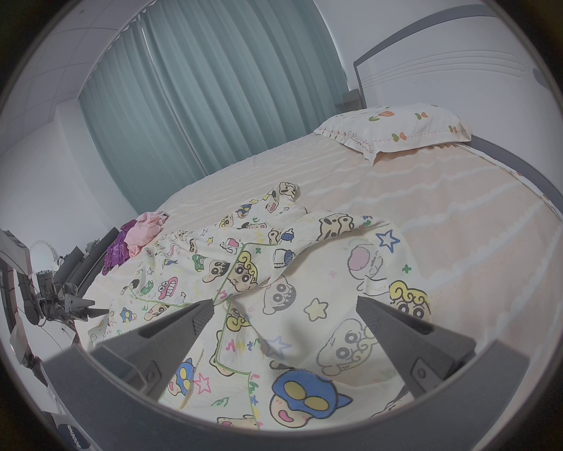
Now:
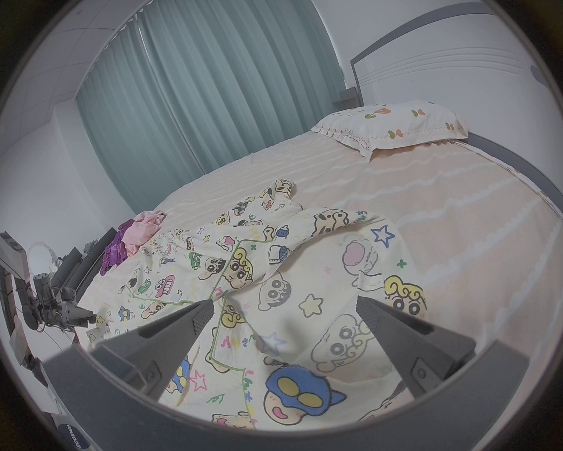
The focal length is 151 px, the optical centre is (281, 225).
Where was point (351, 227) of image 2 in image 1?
[356, 231]
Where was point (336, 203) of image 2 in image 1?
[340, 207]
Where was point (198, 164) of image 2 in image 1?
[201, 165]
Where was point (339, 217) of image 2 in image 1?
[345, 221]
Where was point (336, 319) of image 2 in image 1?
[341, 323]
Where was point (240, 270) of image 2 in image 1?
[244, 273]
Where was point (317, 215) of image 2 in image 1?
[322, 219]
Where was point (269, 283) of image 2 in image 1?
[274, 287]
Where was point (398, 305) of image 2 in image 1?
[403, 310]
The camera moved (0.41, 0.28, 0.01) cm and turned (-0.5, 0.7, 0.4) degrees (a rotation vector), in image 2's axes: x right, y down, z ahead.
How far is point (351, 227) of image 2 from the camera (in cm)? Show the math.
In image 1: (356, 231)
Lens distortion: small
Without the rotation = (356, 231) rotated by (0.5, -0.7, -0.4) degrees = (354, 229)
Disparity in x = 354 - 351 = 3 px, too small to triangulate
Depth ≈ 16.2 cm
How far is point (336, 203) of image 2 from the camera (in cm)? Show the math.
In image 1: (340, 207)
Lens distortion: small
Without the rotation = (340, 207) rotated by (0.5, -0.7, -0.4) degrees = (338, 205)
Disparity in x = 338 - 336 = 2 px, too small to triangulate
Depth ≈ 23.4 cm
